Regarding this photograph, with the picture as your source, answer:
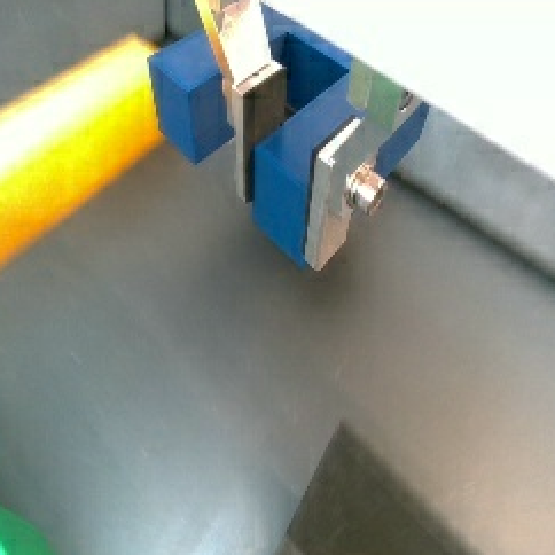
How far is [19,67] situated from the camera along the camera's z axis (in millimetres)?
254

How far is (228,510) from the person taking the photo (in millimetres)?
146

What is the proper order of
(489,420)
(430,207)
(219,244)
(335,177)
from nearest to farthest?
(335,177), (489,420), (219,244), (430,207)

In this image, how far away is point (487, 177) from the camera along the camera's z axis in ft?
0.722

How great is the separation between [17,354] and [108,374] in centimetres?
4.9

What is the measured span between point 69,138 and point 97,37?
4.75 inches

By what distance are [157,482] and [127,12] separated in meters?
0.290

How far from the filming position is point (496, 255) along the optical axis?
0.720 ft

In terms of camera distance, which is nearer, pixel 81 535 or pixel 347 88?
pixel 81 535

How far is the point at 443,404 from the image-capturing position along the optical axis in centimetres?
17.3

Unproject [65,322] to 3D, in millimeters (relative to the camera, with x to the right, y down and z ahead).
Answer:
(-112, 18, 184)

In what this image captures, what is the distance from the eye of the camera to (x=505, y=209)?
0.216 meters

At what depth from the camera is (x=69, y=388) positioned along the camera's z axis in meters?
0.167

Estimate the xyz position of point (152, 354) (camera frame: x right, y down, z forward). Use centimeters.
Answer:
(-6.3, 2.9, 17.8)

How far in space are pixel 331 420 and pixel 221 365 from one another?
5.6 cm

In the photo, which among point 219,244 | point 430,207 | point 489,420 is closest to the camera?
point 489,420

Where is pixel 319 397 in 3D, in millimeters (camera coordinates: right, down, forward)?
(20, 43, 172)

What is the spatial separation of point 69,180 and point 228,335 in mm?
126

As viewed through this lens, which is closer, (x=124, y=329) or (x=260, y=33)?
(x=260, y=33)

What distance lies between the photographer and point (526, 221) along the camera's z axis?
0.695ft

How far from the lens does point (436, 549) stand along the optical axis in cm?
11.2

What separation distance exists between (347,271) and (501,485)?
0.104m

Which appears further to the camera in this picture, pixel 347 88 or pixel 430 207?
pixel 430 207
